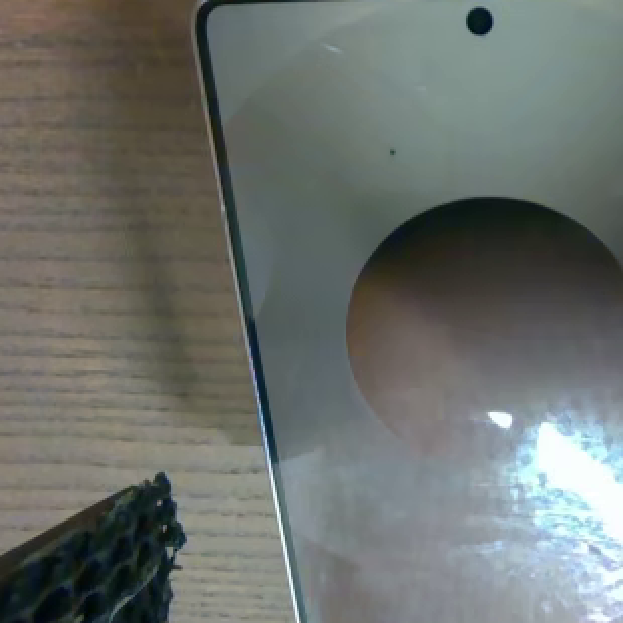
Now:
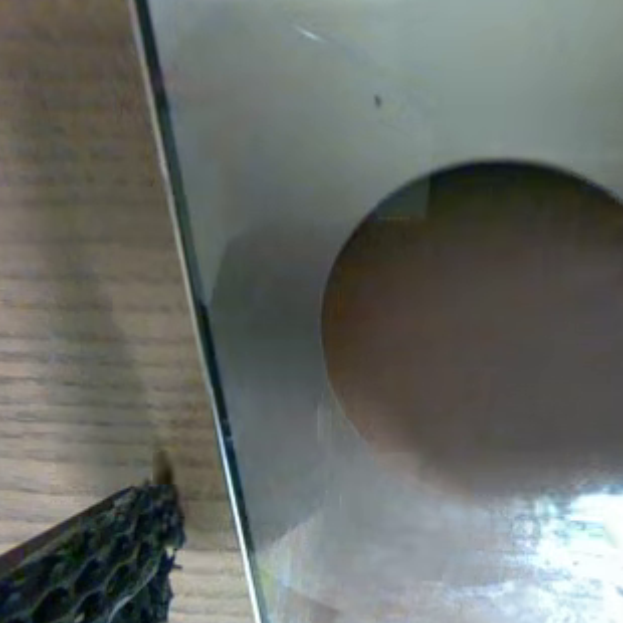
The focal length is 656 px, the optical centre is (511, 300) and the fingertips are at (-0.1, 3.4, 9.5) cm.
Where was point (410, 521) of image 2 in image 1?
[418, 489]
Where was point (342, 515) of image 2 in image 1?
[361, 482]
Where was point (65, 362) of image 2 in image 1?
[133, 358]
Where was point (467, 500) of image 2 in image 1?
[465, 472]
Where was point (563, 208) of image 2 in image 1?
[544, 233]
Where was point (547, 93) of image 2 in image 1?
[529, 145]
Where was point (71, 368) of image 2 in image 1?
[138, 364]
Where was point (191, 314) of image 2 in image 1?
[242, 322]
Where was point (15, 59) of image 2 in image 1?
[100, 116]
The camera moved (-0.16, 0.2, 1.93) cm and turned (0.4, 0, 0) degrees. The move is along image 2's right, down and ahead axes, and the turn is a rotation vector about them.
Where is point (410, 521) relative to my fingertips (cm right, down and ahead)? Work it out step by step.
Match in image 1: (418, 489)
Lens distortion: small
Without the rotation = (418, 489) rotated by (-0.4, 0, 0) degrees = (418, 494)
Shift in y = 494 − 521 = -27 px
Pixels from centre = 494 − 300 = 194 px
Depth = (focal length × move down − pixels from centre × move ahead) / shift = (656 × 0.2 − 194 × 1.93) / (-27) = (131.2 − 374.42) / (-27) = -243.22 / (-27) = 9.0 cm
Right of the camera = (x − centre x) × depth / focal length = (410 − 511) × 9.0 / 656 = -1.4 cm
Down from the camera = (y − centre y) × depth / focal length = (521 − 300) × 9.0 / 656 = 3.0 cm
From the fingertips = (right, down, depth) − fingertips = (-1.4, 3.0, 9.0) − (-0.1, 3.4, 9.5) = (-1.3, -0.4, -0.5) cm
Between the fingers? yes
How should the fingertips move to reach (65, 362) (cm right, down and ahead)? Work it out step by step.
Match in image 1: (133, 358)
Lens distortion: small
Without the rotation = (133, 358) rotated by (-0.4, 0, 0) degrees = (133, 363)
Shift in x = 133 − 65 = 68 px
Pixels from centre = 133 − 511 = -378 px
Depth = (focal length × move right − pixels from centre × move ahead) / shift = (656 × (-0.16) − (-378) × 1.93) / 68 = (-104.96 − (-729.54)) / 68 = 624.58 / 68 = 9.2 cm
Right of the camera = (x − centre x) × depth / focal length = (65 − 511) × 9.2 / 656 = -6.3 cm
Down from the camera = (y − centre y) × depth / focal length = (362 − 300) × 9.2 / 656 = 0.9 cm
From the fingertips = (right, down, depth) − fingertips = (-6.3, 0.9, 9.2) − (-0.1, 3.4, 9.5) = (-6.2, -2.5, -0.3) cm
Between the fingers? no
